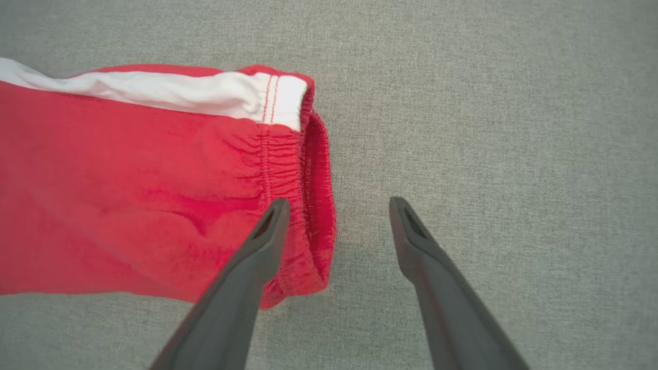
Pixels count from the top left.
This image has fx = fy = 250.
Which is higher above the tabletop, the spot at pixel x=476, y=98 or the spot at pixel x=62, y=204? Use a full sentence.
The one that's higher is the spot at pixel x=62, y=204.
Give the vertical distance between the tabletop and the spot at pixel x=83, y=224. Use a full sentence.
Measured up from the tabletop, the spot at pixel x=83, y=224 is at 1.5 inches.
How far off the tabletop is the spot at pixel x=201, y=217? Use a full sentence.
Measured up from the tabletop, the spot at pixel x=201, y=217 is at 1.7 inches.
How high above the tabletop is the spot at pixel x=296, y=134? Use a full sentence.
The spot at pixel x=296, y=134 is 2.3 inches above the tabletop.
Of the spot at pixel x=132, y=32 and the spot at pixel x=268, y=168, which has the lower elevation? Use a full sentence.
Of the spot at pixel x=132, y=32 and the spot at pixel x=268, y=168, the spot at pixel x=132, y=32 is lower.
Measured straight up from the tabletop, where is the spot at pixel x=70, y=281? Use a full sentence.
Measured up from the tabletop, the spot at pixel x=70, y=281 is at 0.7 inches.
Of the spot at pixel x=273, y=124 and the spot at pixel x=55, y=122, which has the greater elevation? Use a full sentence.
The one that's higher is the spot at pixel x=273, y=124.
